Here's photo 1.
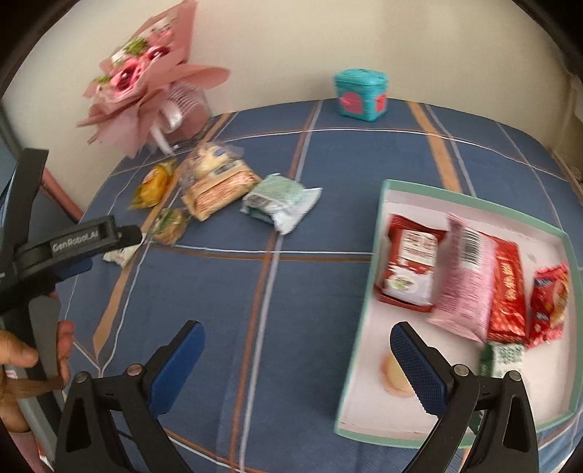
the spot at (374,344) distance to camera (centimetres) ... 16.3
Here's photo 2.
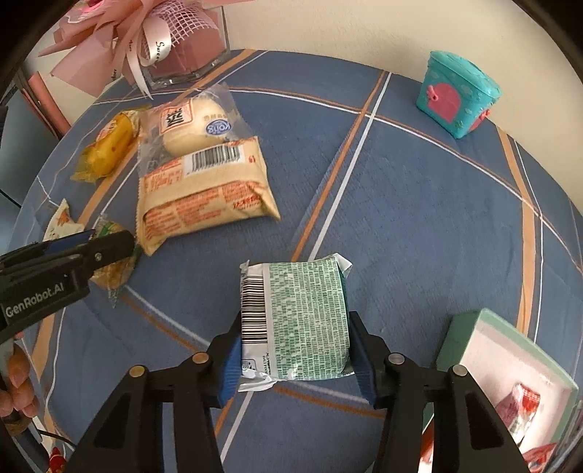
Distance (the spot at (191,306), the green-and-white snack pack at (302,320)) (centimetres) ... 7.8
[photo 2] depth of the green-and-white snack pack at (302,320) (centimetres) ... 9.9
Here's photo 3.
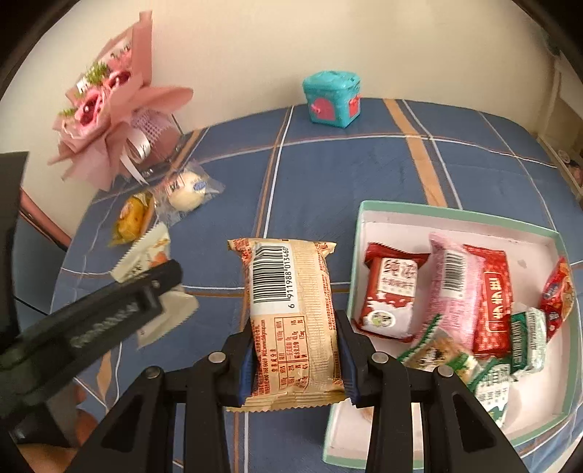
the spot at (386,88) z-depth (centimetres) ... 33.8
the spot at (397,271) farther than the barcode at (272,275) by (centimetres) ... 6.5
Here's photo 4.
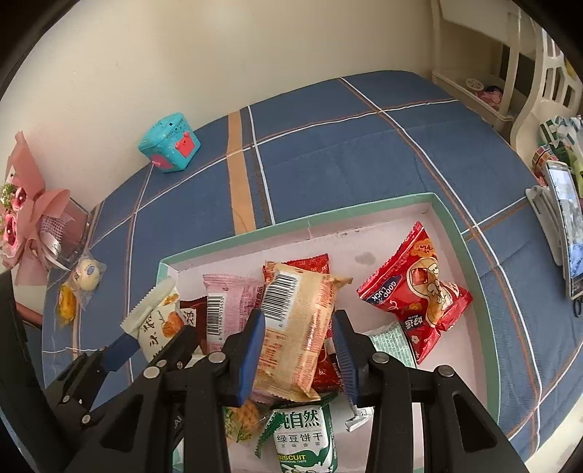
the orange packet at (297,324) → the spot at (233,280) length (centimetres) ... 7.9
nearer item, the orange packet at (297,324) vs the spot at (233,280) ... orange packet at (297,324)
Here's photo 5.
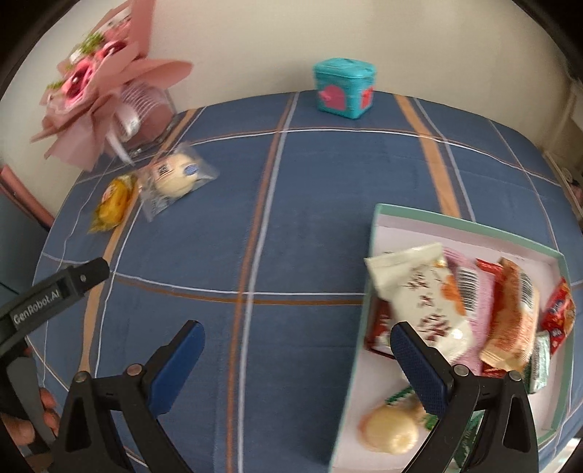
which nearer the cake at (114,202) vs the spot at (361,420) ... spot at (361,420)
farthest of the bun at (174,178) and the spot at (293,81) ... spot at (293,81)
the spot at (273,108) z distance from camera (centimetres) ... 32.6
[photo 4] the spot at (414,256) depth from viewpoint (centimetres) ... 13.5
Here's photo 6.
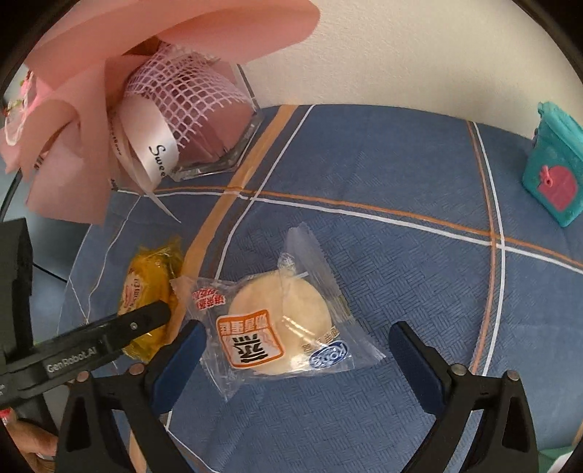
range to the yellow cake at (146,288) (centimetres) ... 14.4
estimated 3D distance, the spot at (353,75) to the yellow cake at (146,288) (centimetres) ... 29.4
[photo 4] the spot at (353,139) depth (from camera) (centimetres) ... 25.8
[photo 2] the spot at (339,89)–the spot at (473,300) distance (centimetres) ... 24.6
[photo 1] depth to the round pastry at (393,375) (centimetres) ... 14.5
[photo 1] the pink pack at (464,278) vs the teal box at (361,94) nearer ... pink pack
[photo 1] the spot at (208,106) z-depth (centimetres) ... 44.4
